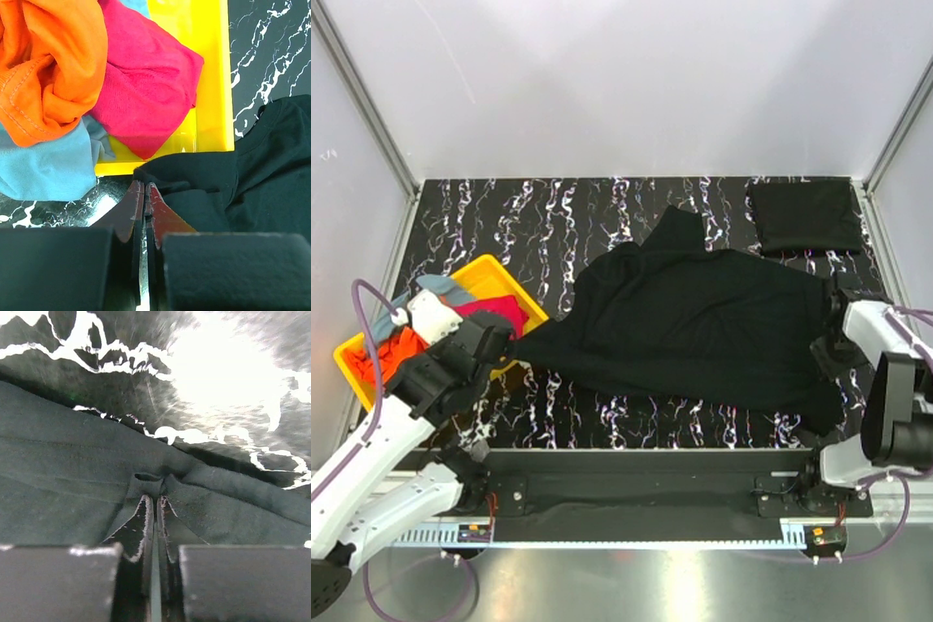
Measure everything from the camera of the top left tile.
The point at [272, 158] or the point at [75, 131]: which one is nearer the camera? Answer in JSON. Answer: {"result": "point at [75, 131]"}
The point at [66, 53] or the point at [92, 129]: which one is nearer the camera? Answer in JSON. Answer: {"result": "point at [66, 53]"}
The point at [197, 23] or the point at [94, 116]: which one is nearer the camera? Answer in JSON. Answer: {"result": "point at [94, 116]"}
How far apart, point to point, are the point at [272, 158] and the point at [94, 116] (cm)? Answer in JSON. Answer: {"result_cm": 26.1}
